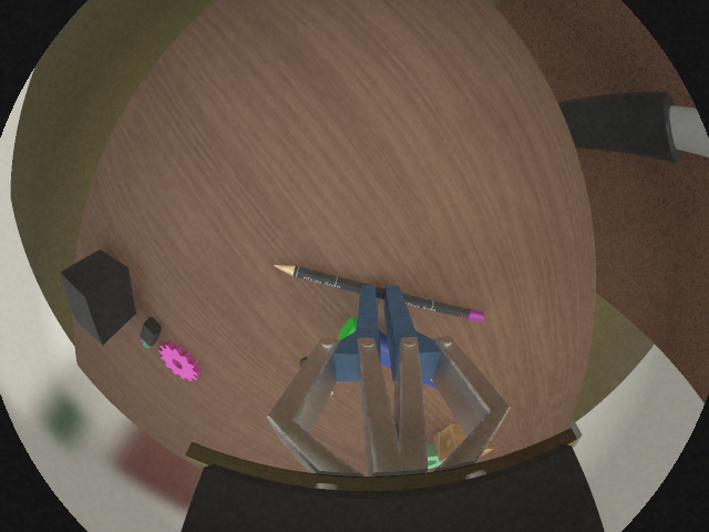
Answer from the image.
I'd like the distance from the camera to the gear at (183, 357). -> Roughly 16.7 centimetres
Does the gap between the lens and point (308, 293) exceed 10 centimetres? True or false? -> True
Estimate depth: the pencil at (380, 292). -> Roughly 13.4 centimetres
